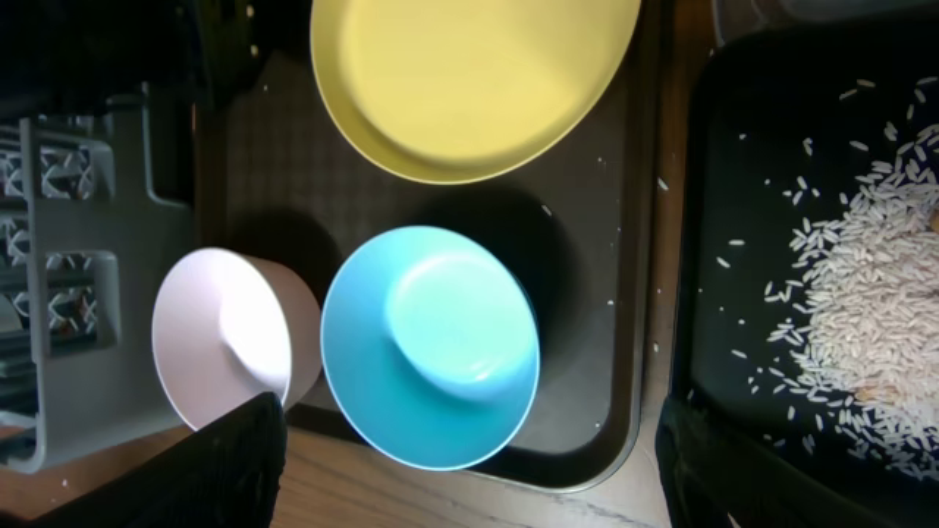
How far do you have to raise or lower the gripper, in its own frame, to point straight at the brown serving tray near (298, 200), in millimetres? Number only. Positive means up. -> -23
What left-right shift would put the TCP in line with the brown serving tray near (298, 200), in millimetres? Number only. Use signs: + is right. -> -113
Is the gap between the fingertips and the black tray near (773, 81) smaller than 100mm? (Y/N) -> N
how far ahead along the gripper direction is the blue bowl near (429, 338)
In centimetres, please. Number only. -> 16.5
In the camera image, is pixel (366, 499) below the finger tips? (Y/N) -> Y
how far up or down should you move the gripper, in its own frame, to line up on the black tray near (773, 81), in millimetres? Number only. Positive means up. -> 57
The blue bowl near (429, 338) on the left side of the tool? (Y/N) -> Y
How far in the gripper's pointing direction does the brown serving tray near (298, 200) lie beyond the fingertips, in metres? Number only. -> 0.233
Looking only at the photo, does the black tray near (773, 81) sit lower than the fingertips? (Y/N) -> N
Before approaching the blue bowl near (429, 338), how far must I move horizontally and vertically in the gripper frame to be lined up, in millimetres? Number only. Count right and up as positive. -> [-22, -86]
